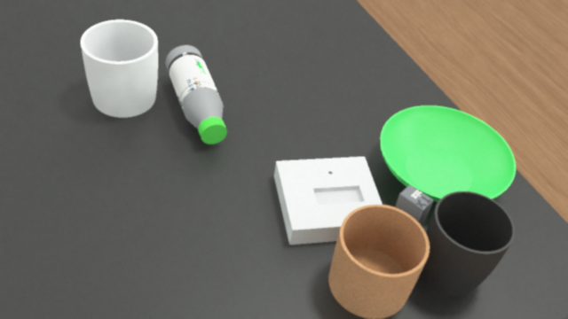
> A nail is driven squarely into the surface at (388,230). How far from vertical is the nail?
approx. 89 degrees
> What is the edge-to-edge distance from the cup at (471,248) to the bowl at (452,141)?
approx. 3cm
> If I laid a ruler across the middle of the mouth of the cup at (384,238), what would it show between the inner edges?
approx. 8cm
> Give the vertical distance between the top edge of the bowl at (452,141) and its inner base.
approx. 3cm
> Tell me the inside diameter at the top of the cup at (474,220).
approx. 7cm
